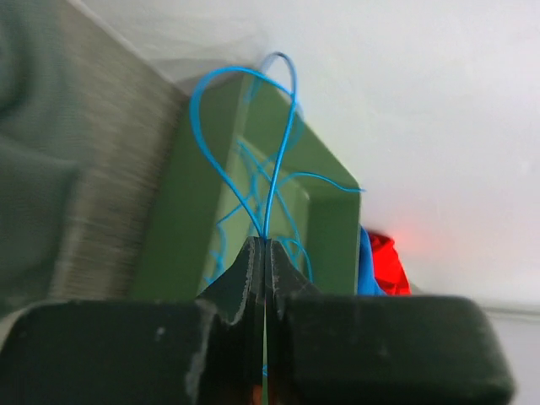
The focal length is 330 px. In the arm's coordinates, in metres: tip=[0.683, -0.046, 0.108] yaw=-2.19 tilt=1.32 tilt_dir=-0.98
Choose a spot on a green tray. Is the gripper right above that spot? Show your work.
Green tray: pixel (175, 261)
Spot straight below the gripper: (152, 255)
Gap right in the image ~ -0.010 m (as if seen from straight overhead; perspective puts the point's pixel right of the landing spot)
Gap up in the image ~ -0.007 m
Image right, in the arm's axes = (cos(yaw), sin(yaw)) = (cos(-2.19), sin(-2.19)) = (-0.580, -0.814)
Image up, in the arm's axes = (-sin(yaw), cos(yaw)) = (0.814, -0.580)
Move = gap right * image right + gap up * image up = -0.010 * (-0.580, -0.814) + (-0.007) * (0.814, -0.580) = (0.000, 0.012) m
Goal = tip + move = (0.683, -0.046) + (0.000, 0.012) = (0.683, -0.034) m
Distance to move = sqrt(0.000**2 + 0.012**2) = 0.012 m
Lined up (within 0.02 m)? 0.012 < 0.02, so yes
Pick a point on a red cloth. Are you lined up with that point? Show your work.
Red cloth: pixel (391, 276)
Spot straight below the gripper: (152, 255)
Gap right in the image ~ 0.325 m
Gap up in the image ~ -0.003 m
Image right, in the arm's axes = (cos(yaw), sin(yaw)) = (cos(-2.19), sin(-2.19)) = (-0.580, -0.814)
Image up, in the arm's axes = (-sin(yaw), cos(yaw)) = (0.814, -0.580)
Move = gap right * image right + gap up * image up = 0.325 * (-0.580, -0.814) + (-0.003) * (0.814, -0.580) = (-0.191, -0.263) m
Goal = tip + move = (0.683, -0.046) + (-0.191, -0.263) = (0.492, -0.309) m
Distance to move = sqrt((-0.191)**2 + (-0.263)**2) = 0.325 m
Lined up (within 0.02 m)? 0.325 >= 0.02, so no
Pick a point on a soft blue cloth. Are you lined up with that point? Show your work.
Soft blue cloth: pixel (366, 287)
Spot straight below the gripper: (152, 255)
Gap right in the image ~ 0.198 m
Gap up in the image ~ -0.017 m
Image right, in the arm's axes = (cos(yaw), sin(yaw)) = (cos(-2.19), sin(-2.19)) = (-0.580, -0.814)
Image up, in the arm's axes = (-sin(yaw), cos(yaw)) = (0.814, -0.580)
Move = gap right * image right + gap up * image up = 0.198 * (-0.580, -0.814) + (-0.017) * (0.814, -0.580) = (-0.129, -0.151) m
Goal = tip + move = (0.683, -0.046) + (-0.129, -0.151) = (0.554, -0.197) m
Distance to move = sqrt((-0.129)**2 + (-0.151)**2) = 0.199 m
Lined up (within 0.02 m)? 0.199 >= 0.02, so no
